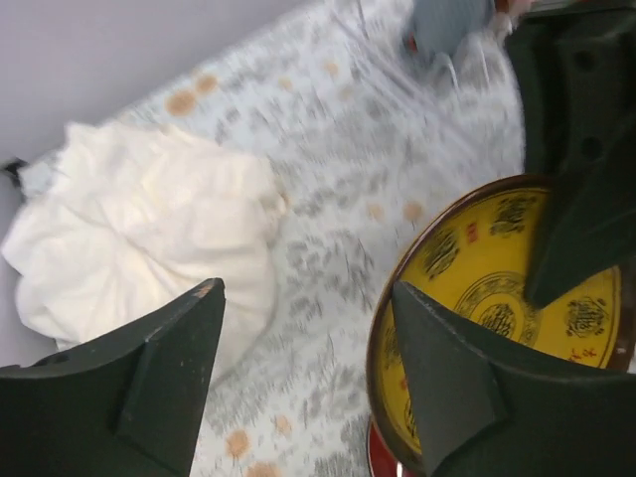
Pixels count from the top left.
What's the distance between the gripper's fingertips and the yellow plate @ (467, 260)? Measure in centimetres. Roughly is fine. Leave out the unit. 8
